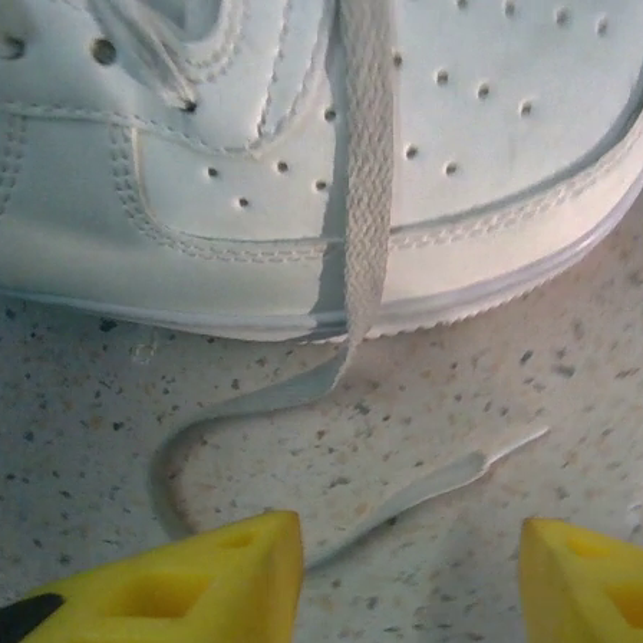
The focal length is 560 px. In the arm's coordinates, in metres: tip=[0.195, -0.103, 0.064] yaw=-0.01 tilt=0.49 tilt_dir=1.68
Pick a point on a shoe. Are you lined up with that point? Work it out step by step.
Shoe: pixel (149, 165)
Spot straight below the gripper: (425, 474)
Gap right in the image: about -0.044 m
Gap up in the image: about 0.065 m
Image right, in the arm's axes = (cos(yaw), sin(yaw)) = (cos(-0.01), sin(-0.01)) = (1.000, -0.010)
Image up, in the arm's axes = (-sin(yaw), cos(yaw)) = (0.010, 1.000)
Move = gap right * image right + gap up * image up = -0.044 * (1.000, -0.010) + 0.065 * (0.010, 1.000) = (-0.043, 0.065) m
Target = tip + move = (0.195, -0.103) + (-0.043, 0.065) = (0.152, -0.038) m
Distance to move = sqrt((-0.043)^2 + 0.065^2) = 0.078 m
Lined up (within 0.02 m)? 0.078 >= 0.02, so no
